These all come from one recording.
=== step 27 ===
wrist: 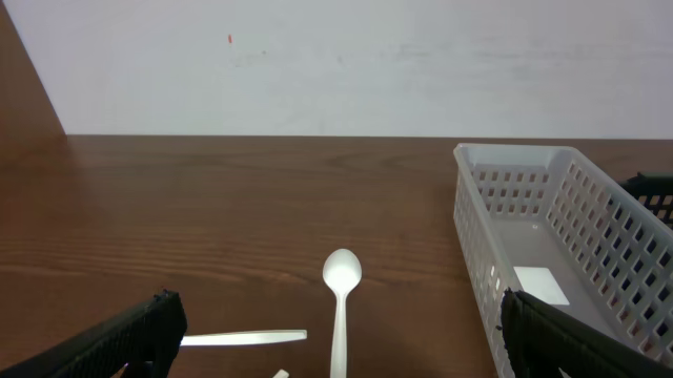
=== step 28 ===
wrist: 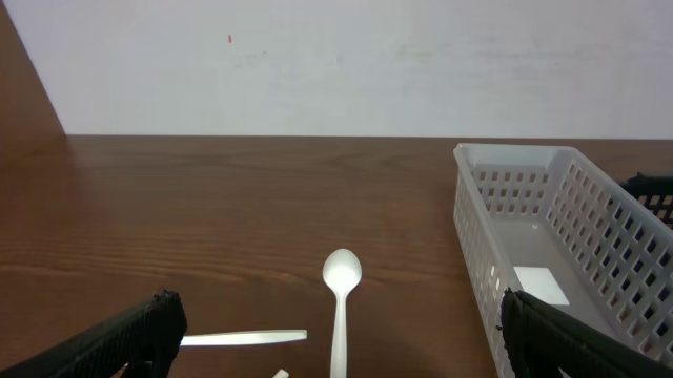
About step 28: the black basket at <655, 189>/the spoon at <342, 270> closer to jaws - The spoon
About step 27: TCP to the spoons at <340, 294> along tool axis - 6 in
